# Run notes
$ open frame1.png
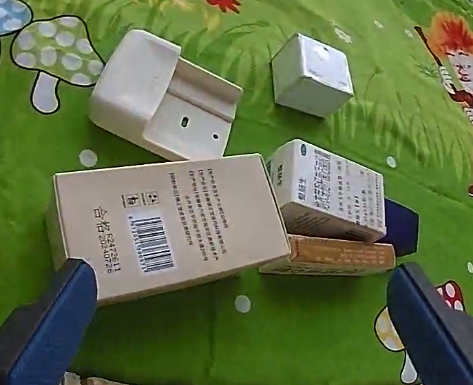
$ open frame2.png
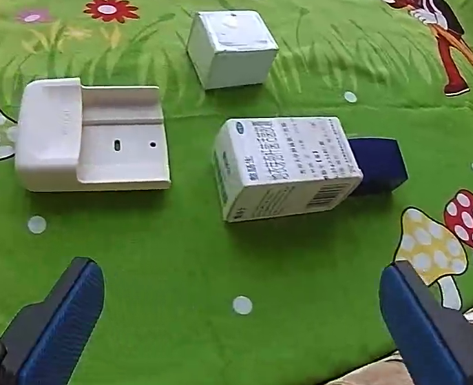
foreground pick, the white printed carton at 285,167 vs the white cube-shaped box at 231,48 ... The white printed carton
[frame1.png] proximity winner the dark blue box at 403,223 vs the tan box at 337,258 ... The tan box
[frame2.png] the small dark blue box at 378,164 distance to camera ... 248 mm
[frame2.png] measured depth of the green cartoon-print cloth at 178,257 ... 214 mm
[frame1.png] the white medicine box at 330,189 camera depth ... 229 mm
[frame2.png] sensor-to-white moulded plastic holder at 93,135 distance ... 232 mm
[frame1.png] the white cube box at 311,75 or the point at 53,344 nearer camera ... The point at 53,344
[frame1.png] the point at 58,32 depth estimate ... 224 mm
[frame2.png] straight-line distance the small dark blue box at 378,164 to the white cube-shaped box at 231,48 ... 114 mm
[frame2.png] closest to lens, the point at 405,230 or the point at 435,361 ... The point at 435,361
